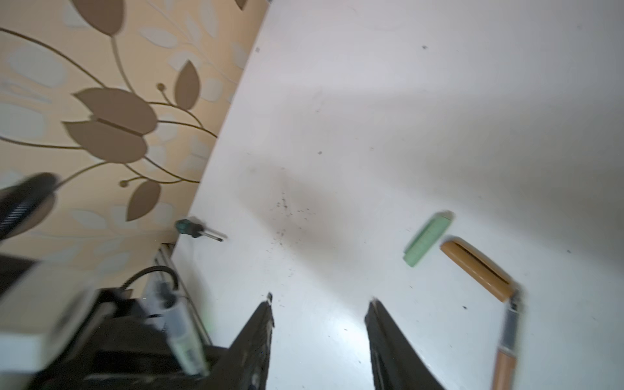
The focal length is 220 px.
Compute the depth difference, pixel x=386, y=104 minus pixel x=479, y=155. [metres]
0.076

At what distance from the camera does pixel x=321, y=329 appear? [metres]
0.273

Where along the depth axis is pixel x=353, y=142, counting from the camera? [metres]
0.309

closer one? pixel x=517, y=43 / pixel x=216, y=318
pixel x=517, y=43

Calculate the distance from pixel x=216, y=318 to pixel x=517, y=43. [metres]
0.562

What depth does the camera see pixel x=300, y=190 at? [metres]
0.348

